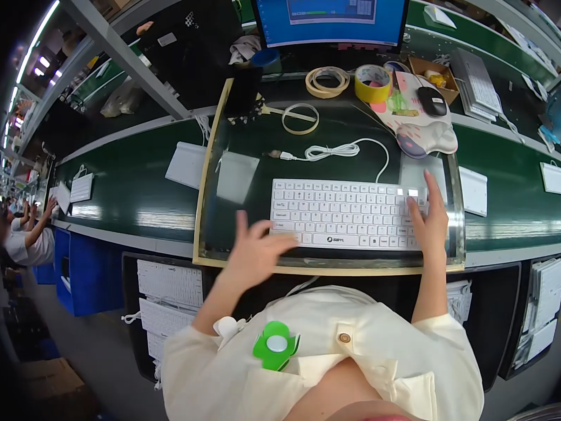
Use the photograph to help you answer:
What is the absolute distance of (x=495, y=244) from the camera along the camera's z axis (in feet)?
1.266

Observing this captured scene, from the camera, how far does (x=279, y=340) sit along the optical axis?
226mm

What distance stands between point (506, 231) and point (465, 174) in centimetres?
24.2

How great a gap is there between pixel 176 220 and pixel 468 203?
0.834m

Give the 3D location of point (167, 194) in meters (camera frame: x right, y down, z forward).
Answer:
(-0.901, -0.130, 1.553)

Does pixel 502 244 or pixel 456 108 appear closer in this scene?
pixel 502 244

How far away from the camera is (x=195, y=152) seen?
60.9 cm

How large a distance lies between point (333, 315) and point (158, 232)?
0.570 m

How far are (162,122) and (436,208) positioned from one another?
0.877 meters

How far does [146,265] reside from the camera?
2.051 feet

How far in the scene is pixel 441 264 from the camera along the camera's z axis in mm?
293

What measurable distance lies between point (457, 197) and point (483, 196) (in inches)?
7.84

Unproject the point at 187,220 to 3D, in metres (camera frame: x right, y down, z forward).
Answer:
(-0.265, 0.027, 0.577)

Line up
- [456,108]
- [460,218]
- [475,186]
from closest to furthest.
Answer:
1. [460,218]
2. [475,186]
3. [456,108]

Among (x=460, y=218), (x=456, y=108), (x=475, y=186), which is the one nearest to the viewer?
(x=460, y=218)

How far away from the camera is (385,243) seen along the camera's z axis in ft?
1.179

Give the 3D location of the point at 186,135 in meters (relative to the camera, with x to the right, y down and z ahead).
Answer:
(-0.861, -0.661, 1.737)

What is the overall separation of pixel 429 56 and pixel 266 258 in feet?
2.906

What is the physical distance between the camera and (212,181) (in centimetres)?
49.0

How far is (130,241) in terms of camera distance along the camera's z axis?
0.611 meters

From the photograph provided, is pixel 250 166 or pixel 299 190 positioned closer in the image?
pixel 299 190

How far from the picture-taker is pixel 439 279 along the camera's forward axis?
0.292 metres

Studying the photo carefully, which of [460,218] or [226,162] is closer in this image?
[460,218]
